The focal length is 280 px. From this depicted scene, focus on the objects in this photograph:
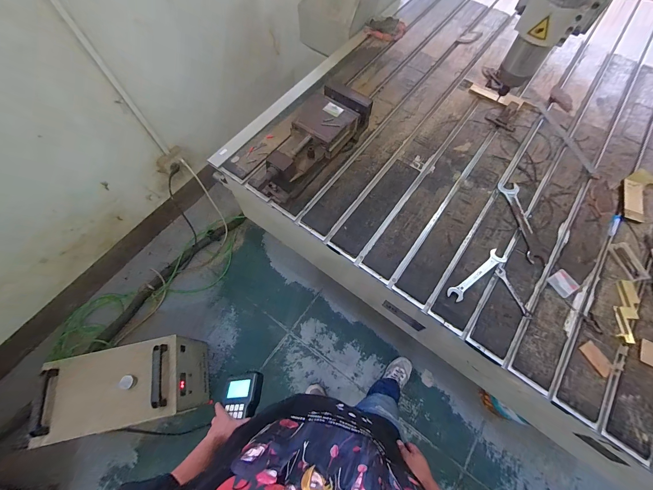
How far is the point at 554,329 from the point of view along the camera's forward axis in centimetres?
64.4

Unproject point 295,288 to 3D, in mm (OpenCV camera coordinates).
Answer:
(-158, 225, 1433)

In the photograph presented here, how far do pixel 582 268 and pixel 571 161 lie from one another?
14.02 inches

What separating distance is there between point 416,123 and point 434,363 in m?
1.034

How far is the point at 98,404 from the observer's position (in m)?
0.914

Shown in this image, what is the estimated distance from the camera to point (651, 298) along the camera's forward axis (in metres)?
0.668

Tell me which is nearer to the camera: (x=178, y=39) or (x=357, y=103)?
(x=357, y=103)

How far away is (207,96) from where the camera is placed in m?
1.427

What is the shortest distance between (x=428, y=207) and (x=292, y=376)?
962 mm

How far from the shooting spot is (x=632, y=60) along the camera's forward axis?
3.412ft

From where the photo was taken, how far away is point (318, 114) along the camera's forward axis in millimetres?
782

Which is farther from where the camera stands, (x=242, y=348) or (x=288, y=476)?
(x=242, y=348)

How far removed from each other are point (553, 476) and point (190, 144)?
2211 mm

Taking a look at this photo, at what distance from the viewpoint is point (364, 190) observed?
0.801 meters

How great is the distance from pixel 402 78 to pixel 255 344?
1.264m

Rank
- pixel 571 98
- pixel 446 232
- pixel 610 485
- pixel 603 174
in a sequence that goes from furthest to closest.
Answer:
pixel 610 485 > pixel 571 98 > pixel 603 174 > pixel 446 232

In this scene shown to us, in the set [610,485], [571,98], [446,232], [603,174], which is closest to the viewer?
[446,232]

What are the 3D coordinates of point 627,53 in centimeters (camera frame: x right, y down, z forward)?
(113.6, -71.9, 105.6)

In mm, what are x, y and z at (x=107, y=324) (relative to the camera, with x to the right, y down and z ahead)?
(-1019, 368, 1304)

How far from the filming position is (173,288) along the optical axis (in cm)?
142.6

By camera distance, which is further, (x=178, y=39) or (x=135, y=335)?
(x=135, y=335)

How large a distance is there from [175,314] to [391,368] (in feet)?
3.479

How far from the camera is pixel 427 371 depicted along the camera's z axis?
127.2 cm
